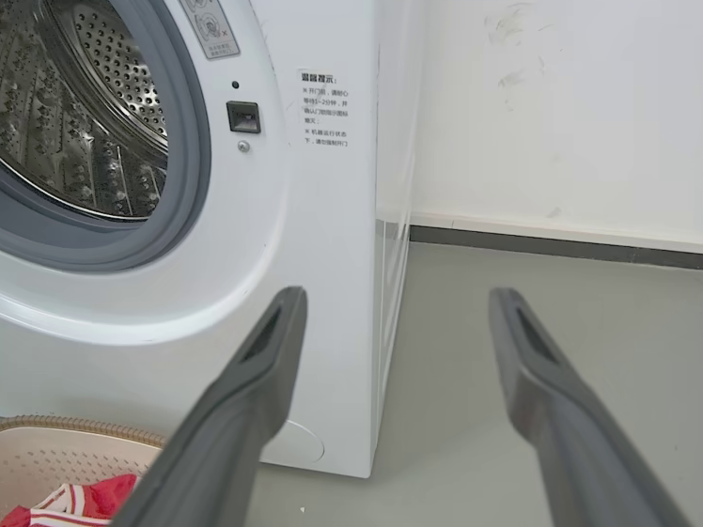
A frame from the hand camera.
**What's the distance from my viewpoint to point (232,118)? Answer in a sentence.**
The distance between the camera and point (232,118) comes out to 34.1 cm.

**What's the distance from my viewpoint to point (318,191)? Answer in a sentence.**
The distance between the camera and point (318,191) comes out to 34.0 cm.

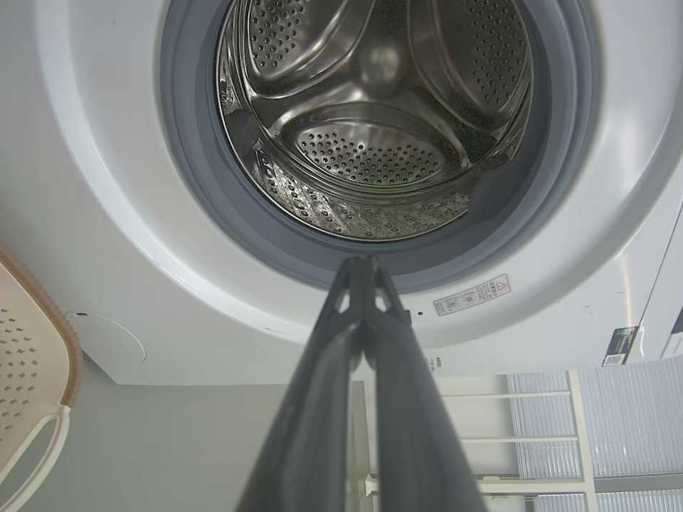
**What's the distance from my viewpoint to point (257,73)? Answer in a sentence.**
The distance between the camera and point (257,73) comes out to 61.9 cm.

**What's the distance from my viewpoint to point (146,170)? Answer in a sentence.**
The distance between the camera and point (146,170) comes out to 33.0 cm.

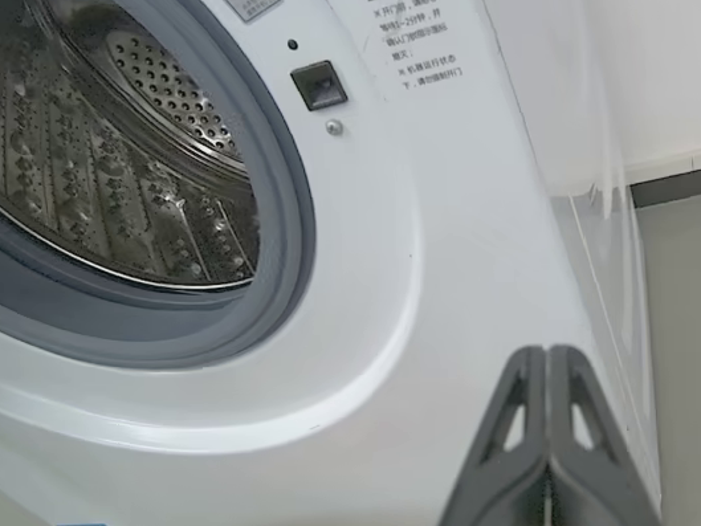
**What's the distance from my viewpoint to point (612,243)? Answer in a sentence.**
The distance between the camera and point (612,243) comes out to 56.3 cm.

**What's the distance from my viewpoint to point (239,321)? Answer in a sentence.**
The distance between the camera and point (239,321) comes out to 48.4 cm.

